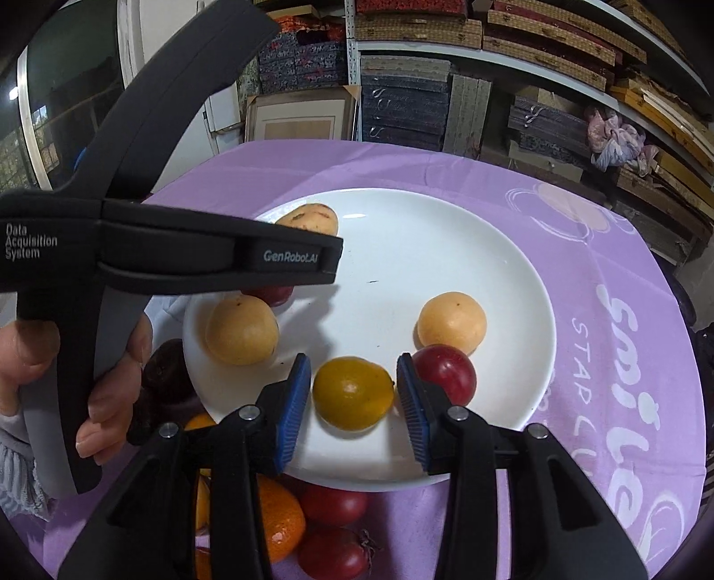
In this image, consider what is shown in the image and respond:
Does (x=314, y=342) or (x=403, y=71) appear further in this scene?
(x=403, y=71)

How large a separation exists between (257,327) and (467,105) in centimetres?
121.7

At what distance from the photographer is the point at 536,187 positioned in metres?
0.379

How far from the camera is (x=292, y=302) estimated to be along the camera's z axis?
20.6 cm

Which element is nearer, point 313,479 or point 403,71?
point 313,479

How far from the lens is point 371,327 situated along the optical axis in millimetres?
188

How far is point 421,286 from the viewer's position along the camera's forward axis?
0.212m

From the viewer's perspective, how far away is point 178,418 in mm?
140

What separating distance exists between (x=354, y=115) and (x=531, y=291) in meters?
1.155

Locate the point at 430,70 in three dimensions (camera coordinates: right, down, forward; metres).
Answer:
(0.330, -0.936, 0.830)

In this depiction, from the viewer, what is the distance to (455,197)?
329 millimetres

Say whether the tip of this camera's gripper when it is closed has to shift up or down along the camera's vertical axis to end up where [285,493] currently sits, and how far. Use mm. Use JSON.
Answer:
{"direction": "down", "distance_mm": 54}

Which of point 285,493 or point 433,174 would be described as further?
point 433,174

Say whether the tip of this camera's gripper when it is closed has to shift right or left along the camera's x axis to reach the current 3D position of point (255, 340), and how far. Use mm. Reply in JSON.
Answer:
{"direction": "left", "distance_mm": 56}

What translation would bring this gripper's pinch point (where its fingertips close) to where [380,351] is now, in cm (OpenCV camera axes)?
(1.7, 0.1, 4.4)

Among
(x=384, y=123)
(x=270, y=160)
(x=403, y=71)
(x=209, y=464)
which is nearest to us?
(x=209, y=464)

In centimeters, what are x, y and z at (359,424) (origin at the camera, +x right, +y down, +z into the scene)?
(0.3, 6.0, 11.6)

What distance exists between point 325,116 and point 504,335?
1247 mm

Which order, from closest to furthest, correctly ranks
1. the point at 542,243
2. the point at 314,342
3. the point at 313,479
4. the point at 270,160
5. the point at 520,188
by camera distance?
the point at 313,479, the point at 314,342, the point at 542,243, the point at 520,188, the point at 270,160

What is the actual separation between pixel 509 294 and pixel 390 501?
6.52 inches

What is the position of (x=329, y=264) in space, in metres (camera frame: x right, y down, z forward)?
(-0.009, -0.011, 0.106)

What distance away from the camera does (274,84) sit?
1.158 m

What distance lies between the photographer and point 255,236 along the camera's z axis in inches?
2.73

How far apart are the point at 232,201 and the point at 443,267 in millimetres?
300

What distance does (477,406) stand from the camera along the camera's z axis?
13.5 cm

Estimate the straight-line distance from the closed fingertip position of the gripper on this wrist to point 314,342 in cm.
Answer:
5.8

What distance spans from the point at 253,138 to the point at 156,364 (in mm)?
1471
